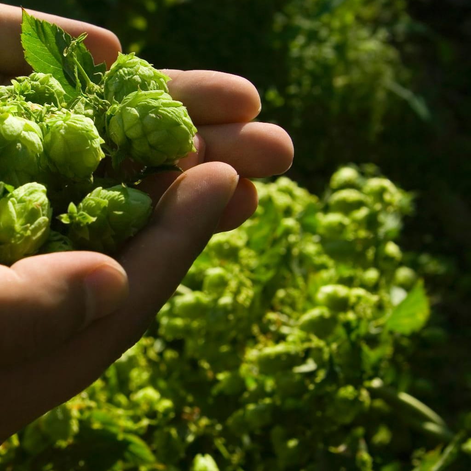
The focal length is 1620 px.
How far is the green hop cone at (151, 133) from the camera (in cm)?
51.6
